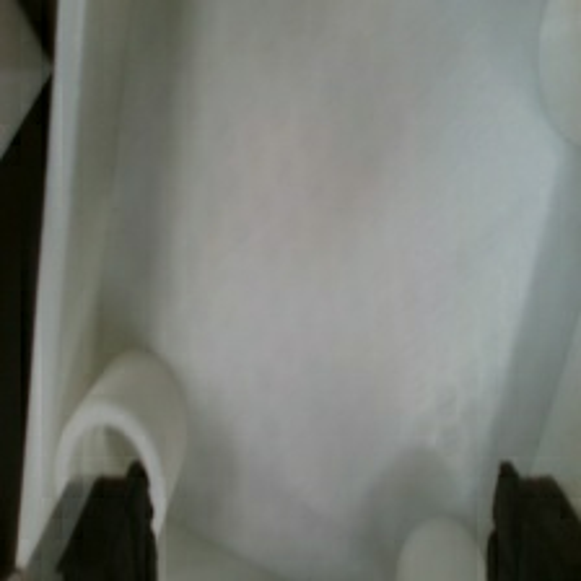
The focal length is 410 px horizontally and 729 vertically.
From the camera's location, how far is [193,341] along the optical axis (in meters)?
0.144

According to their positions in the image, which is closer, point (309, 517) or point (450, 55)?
point (450, 55)

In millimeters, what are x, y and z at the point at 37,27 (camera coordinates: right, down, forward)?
(-82, -47, 131)

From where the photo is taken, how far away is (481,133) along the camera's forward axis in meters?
0.130

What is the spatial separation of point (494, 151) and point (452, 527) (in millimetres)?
76

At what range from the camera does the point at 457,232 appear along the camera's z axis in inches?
5.34

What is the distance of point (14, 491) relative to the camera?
6.18 inches

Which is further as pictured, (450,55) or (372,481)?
(372,481)

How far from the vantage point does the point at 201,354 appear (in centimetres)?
14.5

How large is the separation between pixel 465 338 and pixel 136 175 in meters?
0.116

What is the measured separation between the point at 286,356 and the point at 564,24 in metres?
0.104

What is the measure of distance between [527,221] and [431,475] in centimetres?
5.9

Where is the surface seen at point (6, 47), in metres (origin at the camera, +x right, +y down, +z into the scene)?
(-0.083, -0.039, 0.118)

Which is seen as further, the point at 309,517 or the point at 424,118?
the point at 309,517

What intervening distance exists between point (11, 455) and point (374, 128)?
149 millimetres

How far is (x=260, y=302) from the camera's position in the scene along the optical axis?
0.141 m

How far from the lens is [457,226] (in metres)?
0.135

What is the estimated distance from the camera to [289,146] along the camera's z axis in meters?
0.133

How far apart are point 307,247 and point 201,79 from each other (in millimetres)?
46

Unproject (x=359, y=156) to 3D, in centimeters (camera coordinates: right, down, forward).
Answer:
(2.1, -2.4, 13.3)

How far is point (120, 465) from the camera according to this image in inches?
5.86
